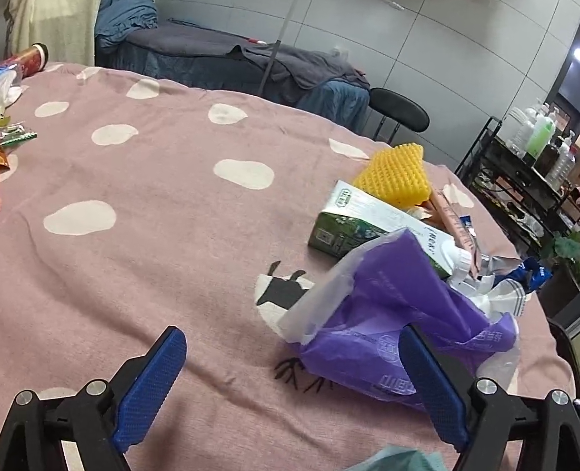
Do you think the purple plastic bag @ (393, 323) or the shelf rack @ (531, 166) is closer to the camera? the purple plastic bag
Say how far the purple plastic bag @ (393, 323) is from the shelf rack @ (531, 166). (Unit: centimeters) 98.8 cm
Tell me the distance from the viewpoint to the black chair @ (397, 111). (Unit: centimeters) 121.4 cm
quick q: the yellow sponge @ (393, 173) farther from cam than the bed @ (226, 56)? no
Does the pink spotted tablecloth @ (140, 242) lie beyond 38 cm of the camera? no
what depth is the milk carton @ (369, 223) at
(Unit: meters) 0.213 m
